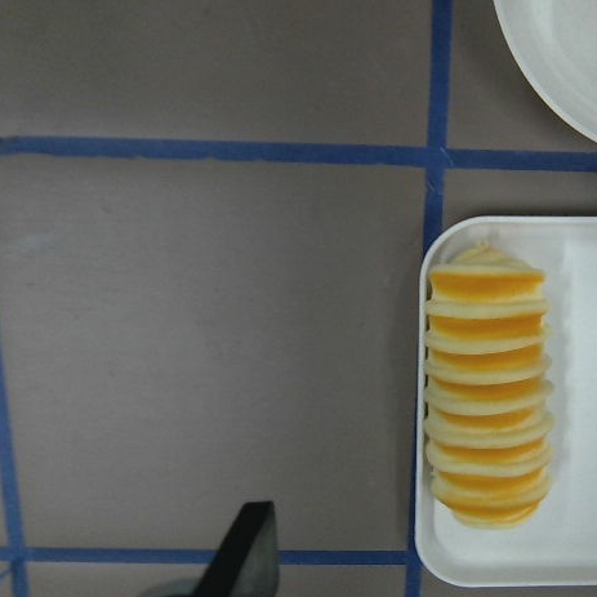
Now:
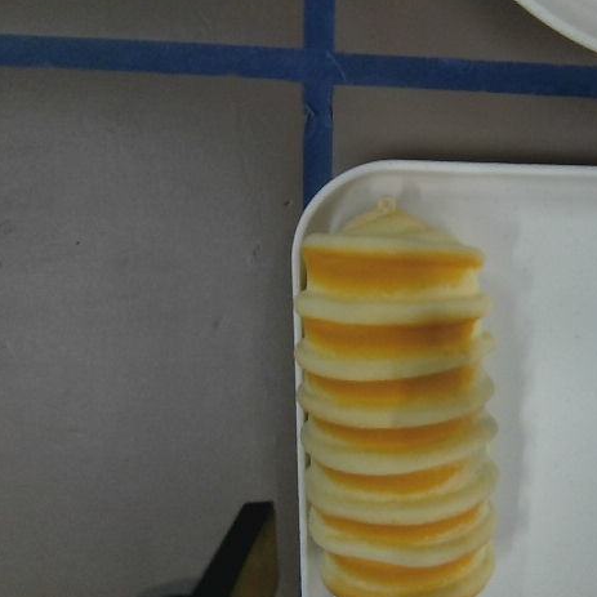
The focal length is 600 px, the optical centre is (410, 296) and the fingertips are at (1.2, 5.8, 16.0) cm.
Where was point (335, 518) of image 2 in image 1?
[452, 447]
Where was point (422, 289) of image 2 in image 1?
[511, 296]
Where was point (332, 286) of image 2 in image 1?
[455, 296]
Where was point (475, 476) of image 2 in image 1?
[541, 417]
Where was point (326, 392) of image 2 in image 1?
[449, 363]
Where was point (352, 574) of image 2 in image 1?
[461, 486]
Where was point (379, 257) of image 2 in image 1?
[486, 277]
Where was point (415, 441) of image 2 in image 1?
[505, 393]
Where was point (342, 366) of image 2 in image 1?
[463, 346]
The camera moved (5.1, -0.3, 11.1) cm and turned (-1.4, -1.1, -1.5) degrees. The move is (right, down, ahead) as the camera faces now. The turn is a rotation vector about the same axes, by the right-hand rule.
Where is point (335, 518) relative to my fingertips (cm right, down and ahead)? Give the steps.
Match in image 1: (452, 447)
Lens distortion: small
Corrected for the turn = (452, 447) rotated by (1.4, 1.1, 1.5) degrees = (460, 433)
Parallax in x = 460 - 335 = 125 px
Pixels from centre = 460 - 410 = 50 px
Depth = (focal length · move right - pixels from centre · move ahead) / parallax = (600 · 5.1 - 50 · 11.1) / 125 = (3060 - 555) / 125 = 2505 / 125 = 20.0 cm
Right of the camera = (x - centre x) · depth / focal length = (335 - 410) · 20.0 / 600 = -2.5 cm
Down from the camera = (y - centre y) · depth / focal length = (518 - 296) · 20.0 / 600 = 7.4 cm
Offset = (right, down, depth) - fingertips = (-2.5, 7.4, 20.0) - (1.2, 5.8, 16.0) = (-3.7, 1.6, 4.0) cm
Would the fingertips close on that exact spot? no
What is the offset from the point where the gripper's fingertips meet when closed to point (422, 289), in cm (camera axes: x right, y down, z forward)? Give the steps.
Match in image 1: (511, 296)
Lens distortion: small
Corrected for the turn = (511, 296) rotated by (1.4, 1.1, 1.5) degrees = (523, 284)
Parallax in x = 523 - 422 = 101 px
Pixels from centre = 523 - 410 = 113 px
Depth = (focal length · move right - pixels from centre · move ahead) / parallax = (600 · 5.1 - 113 · 11.1) / 101 = (3060 - 1254.3) / 101 = 1805.7 / 101 = 17.9 cm
Right of the camera = (x - centre x) · depth / focal length = (422 - 410) · 17.9 / 600 = 0.4 cm
Down from the camera = (y - centre y) · depth / focal length = (289 - 296) · 17.9 / 600 = -0.2 cm
Offset = (right, down, depth) - fingertips = (0.4, -0.2, 17.9) - (1.2, 5.8, 16.0) = (-0.8, -6.0, 1.9) cm
Would the fingertips close on that exact spot? no
